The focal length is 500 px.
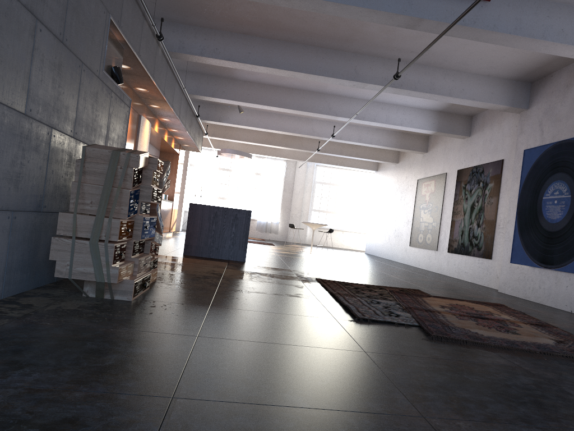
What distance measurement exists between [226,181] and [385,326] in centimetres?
1924

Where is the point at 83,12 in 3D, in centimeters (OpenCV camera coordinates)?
(-201, -191, 443)

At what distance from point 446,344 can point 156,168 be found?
298 cm

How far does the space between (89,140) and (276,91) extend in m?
7.10

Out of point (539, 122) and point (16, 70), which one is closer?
point (16, 70)

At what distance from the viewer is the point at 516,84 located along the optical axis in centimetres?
925

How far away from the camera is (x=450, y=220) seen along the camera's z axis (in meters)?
12.7

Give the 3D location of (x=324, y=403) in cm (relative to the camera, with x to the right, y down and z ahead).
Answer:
(7, 80, 223)

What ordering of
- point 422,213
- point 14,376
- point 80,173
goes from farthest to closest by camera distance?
point 422,213, point 80,173, point 14,376

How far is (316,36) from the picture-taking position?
833 centimetres

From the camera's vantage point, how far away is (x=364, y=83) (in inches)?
351

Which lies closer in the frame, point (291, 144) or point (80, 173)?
point (80, 173)

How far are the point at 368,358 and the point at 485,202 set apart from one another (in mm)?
8680

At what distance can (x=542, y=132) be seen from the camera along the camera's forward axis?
28.7ft

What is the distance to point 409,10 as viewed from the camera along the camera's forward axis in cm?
601

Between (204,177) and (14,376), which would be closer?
(14,376)

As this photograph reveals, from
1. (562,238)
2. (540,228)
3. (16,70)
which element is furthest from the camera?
(540,228)

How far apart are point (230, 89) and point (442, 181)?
618cm

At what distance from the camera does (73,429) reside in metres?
1.68

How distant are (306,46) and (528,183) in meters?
4.67

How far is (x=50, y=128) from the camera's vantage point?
4023mm

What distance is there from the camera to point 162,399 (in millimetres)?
2040

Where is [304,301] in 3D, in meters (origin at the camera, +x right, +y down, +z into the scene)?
(-0.04, 0.79, 5.21)
